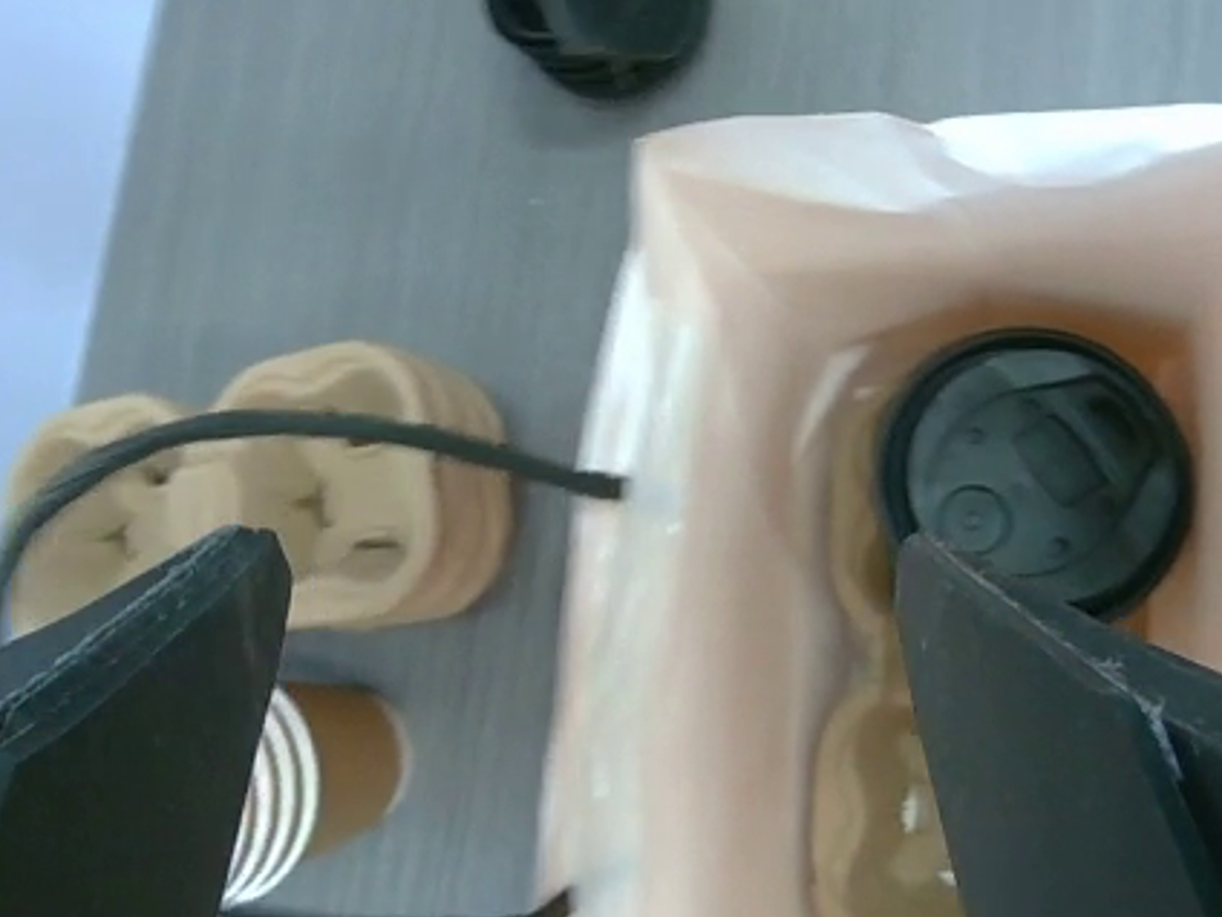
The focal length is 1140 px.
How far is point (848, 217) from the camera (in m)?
0.213
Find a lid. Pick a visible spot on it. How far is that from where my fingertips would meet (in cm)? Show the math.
Where the fingertips would meet: pixel (588, 557), depth ≈ 14.9 cm
Lid: pixel (1030, 454), depth ≈ 29.7 cm
Ahead = object depth - fingertip depth = 29.7 - 14.9 = 14.8 cm
Right of the fingertips ≈ 11.3 cm
Down from the fingertips ≈ -0.9 cm
Straight-line distance = sqrt(ahead^2 + right^2 + down^2) = sqrt(14.8^2 + 11.3^2 + (-0.9)^2) = 18.6 cm
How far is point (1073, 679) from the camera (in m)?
0.095
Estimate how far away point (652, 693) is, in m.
0.225
